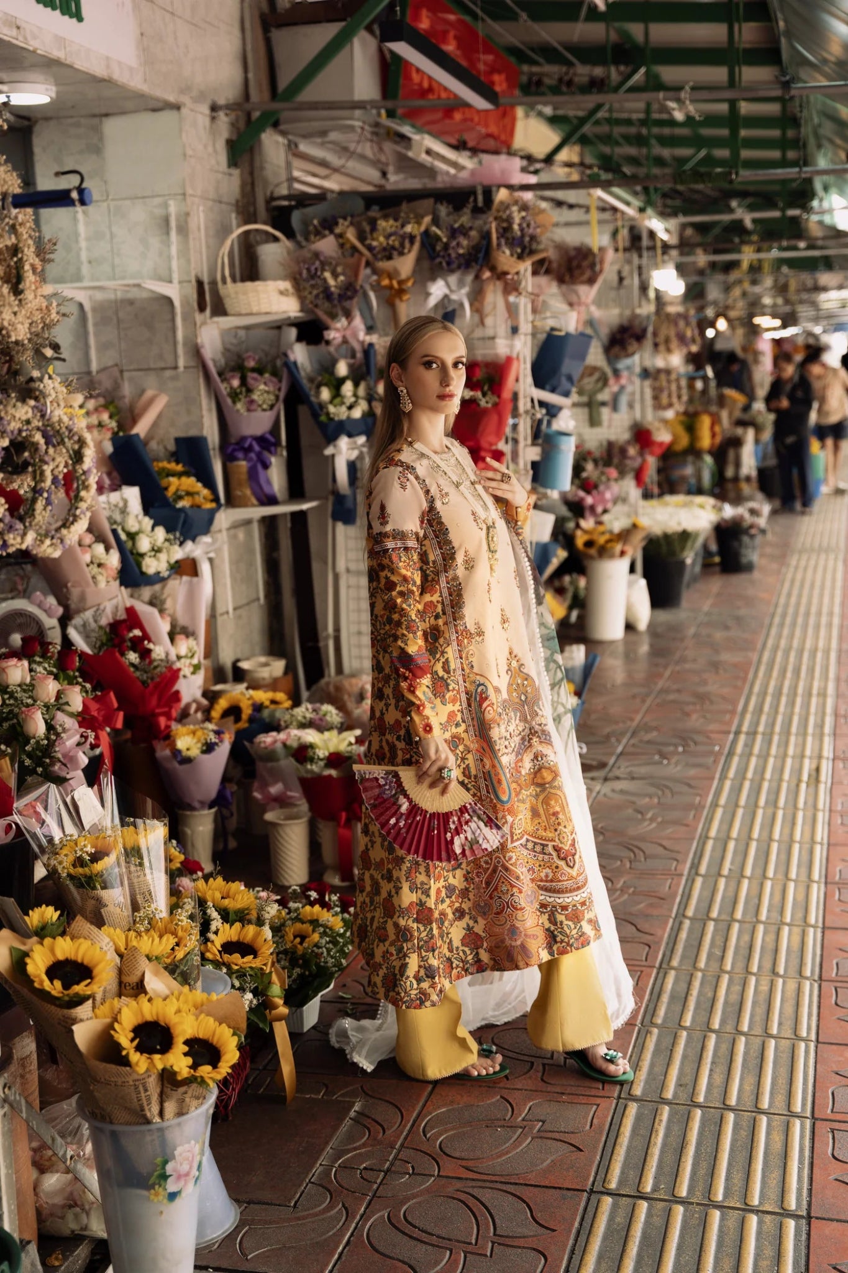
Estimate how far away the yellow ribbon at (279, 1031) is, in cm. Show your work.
Endpoints: (273, 962), (288, 1102)
Actual size ≈ 34.6 cm
Size in pixels = √((288 − 273)² + (1102 − 962)²) = 141 px
Focal length ≈ 1310 px
Distance from the camera = focal length × actual size ÷ size in pixels = 1310 × 34.6 ÷ 141 = 321.5 cm
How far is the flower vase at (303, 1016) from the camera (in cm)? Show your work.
Endpoints: (320, 994), (289, 1032)
Actual size ≈ 13.5 cm
Size in pixels = √((320 − 289)² + (1032 − 994)²) = 49 px
Distance from the camera = focal length × actual size ÷ size in pixels = 1310 × 13.5 ÷ 49 = 360.9 cm
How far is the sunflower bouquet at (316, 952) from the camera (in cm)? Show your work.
Endpoints: (302, 886), (302, 1007)
Actual size ≈ 33.1 cm
Size in pixels = 1007 − 886 = 121 px
Distance from the camera = focal length × actual size ÷ size in pixels = 1310 × 33.1 ÷ 121 = 358.4 cm
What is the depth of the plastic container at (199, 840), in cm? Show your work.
Endpoints: (204, 809), (207, 872)
Actual size ≈ 22.7 cm
Size in pixels = √((207 − 204)² + (872 − 809)²) = 63 px
Distance from the camera = focal length × actual size ÷ size in pixels = 1310 × 22.7 ÷ 63 = 472.0 cm
